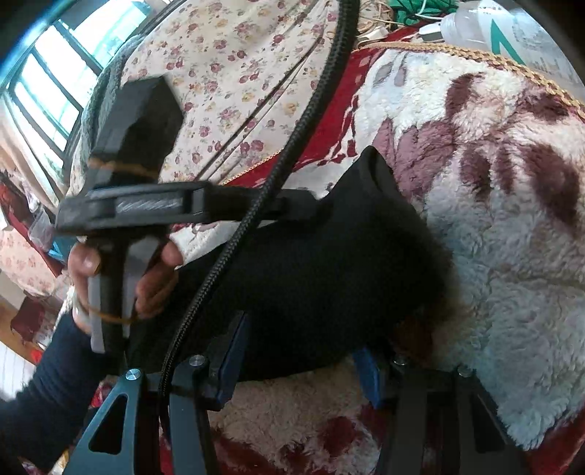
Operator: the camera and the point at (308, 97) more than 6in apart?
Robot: Yes.
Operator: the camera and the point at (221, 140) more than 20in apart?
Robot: No.
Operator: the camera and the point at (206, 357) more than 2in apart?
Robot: Yes.
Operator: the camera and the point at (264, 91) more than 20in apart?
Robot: No.
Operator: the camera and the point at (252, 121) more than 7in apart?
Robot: Yes.
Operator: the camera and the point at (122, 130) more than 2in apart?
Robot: Yes.
